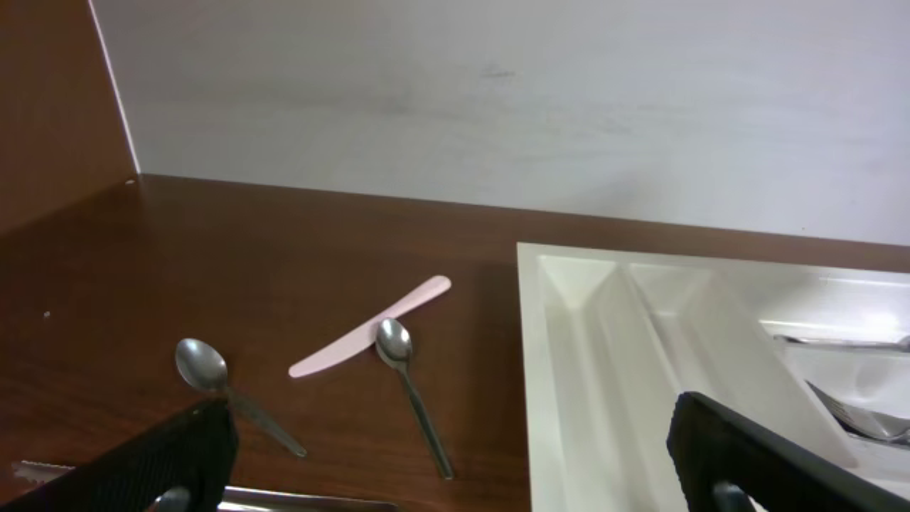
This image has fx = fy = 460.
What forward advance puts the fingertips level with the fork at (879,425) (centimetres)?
Still 16.5 cm.

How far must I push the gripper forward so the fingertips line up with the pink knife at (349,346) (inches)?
8.9 in from the fingertips.

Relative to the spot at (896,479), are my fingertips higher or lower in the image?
In the image, the fingertips appear higher than the spot at (896,479).

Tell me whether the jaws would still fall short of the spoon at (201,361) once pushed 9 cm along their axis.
yes

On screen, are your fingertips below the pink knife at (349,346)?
Yes.

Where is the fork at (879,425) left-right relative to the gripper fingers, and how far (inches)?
11.6 in to the right to line up with the fork at (879,425).

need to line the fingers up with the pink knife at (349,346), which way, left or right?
Left!

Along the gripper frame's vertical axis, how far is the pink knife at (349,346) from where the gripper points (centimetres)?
For the arm to point straight at the pink knife at (349,346), its up/down shift in the end effector's frame is 15.1 cm down.

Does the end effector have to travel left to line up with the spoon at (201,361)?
yes

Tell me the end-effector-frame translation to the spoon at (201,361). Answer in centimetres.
The fingertips will meet the spoon at (201,361) after a gripper-frame move of 17.8 cm to the left, 13.4 cm down and 18.4 cm forward.

